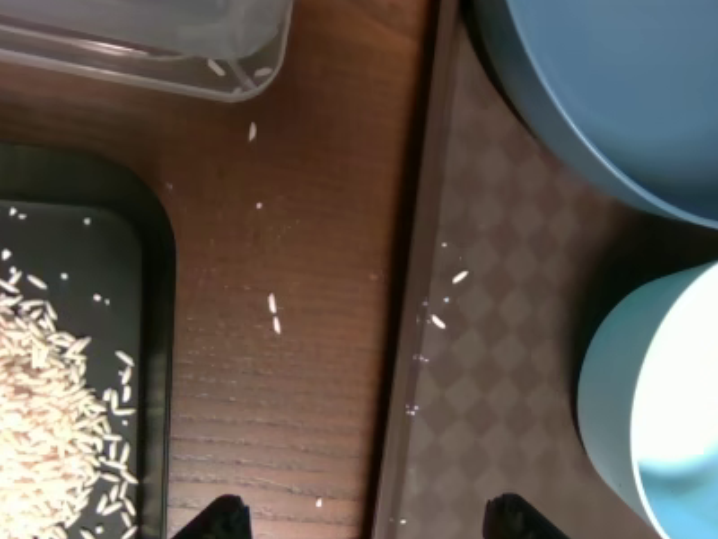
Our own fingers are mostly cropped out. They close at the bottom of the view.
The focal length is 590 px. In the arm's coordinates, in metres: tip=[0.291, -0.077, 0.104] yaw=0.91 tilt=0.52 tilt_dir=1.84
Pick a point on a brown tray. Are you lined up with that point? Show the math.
Brown tray: pixel (557, 248)
Going straight down, the gripper lands at: (252, 399)
Gap right in the image: about 0.121 m
Gap up in the image: about 0.056 m
Image right, in the arm's axes = (cos(yaw), sin(yaw)) = (cos(0.91), sin(0.91)) = (0.614, 0.790)
Image up, in the arm's axes = (-sin(yaw), cos(yaw)) = (-0.790, 0.614)
Move = gap right * image right + gap up * image up = 0.121 * (0.614, 0.790) + 0.056 * (-0.790, 0.614) = (0.030, 0.130) m
Target = tip + move = (0.291, -0.077) + (0.030, 0.130) = (0.321, 0.053) m
Length of the move = sqrt(0.030^2 + 0.130^2) = 0.133 m
Lined up (within 0.02 m)? 0.133 >= 0.02, so no
